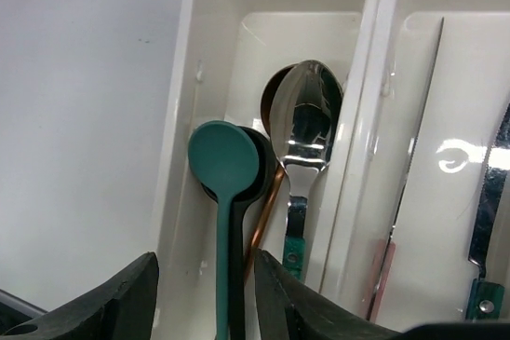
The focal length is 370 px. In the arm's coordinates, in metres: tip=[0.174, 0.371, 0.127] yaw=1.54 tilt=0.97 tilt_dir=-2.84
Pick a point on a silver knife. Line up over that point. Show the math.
Silver knife: pixel (492, 227)
Spot straight below the gripper: (275, 246)
Offset right in the image ~ 0.116 m
Offset up in the image ~ 0.012 m
Image right, in the arm's axes = (cos(yaw), sin(yaw)) = (cos(1.54), sin(1.54)) = (0.031, 1.000)
Image up, in the arm's axes = (-sin(yaw), cos(yaw)) = (-1.000, 0.031)
Move = offset right * image right + offset up * image up = 0.116 * (0.031, 1.000) + 0.012 * (-1.000, 0.031) = (-0.008, 0.116) m
New position = tip + move = (0.174, 0.371) + (-0.008, 0.116) = (0.166, 0.487) m
Length of the move = sqrt((-0.008)**2 + 0.116**2) = 0.116 m
Lined up already (within 0.02 m)? 0.116 >= 0.02, so no
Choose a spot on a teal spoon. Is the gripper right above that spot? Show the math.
Teal spoon: pixel (221, 151)
Spot straight below the gripper: (275, 246)
Offset right in the image ~ -0.016 m
Offset up in the image ~ 0.055 m
Image right, in the arm's axes = (cos(yaw), sin(yaw)) = (cos(1.54), sin(1.54)) = (0.031, 1.000)
Image up, in the arm's axes = (-sin(yaw), cos(yaw)) = (-1.000, 0.031)
Move = offset right * image right + offset up * image up = -0.016 * (0.031, 1.000) + 0.055 * (-1.000, 0.031) = (-0.055, -0.014) m
New position = tip + move = (0.174, 0.371) + (-0.055, -0.014) = (0.119, 0.357) m
Length of the move = sqrt((-0.055)**2 + (-0.014)**2) = 0.057 m
Lined up (within 0.02 m)? 0.057 >= 0.02, so no
